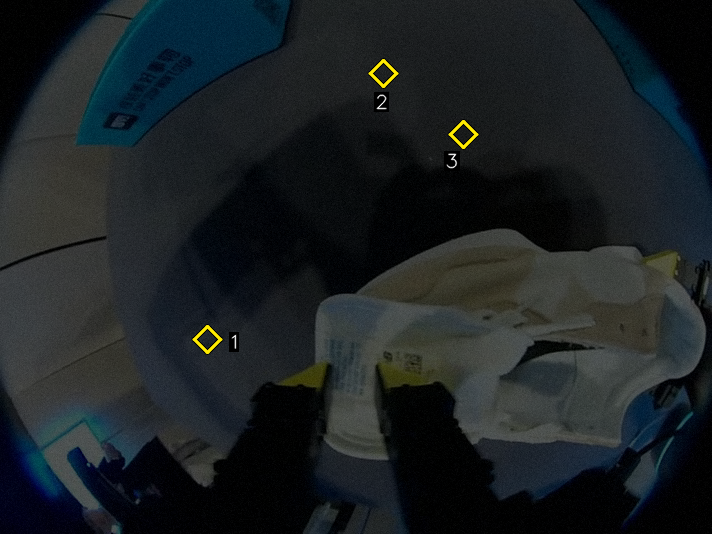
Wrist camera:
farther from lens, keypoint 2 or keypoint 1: keypoint 1
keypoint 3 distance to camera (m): 0.128
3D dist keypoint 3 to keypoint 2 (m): 0.077
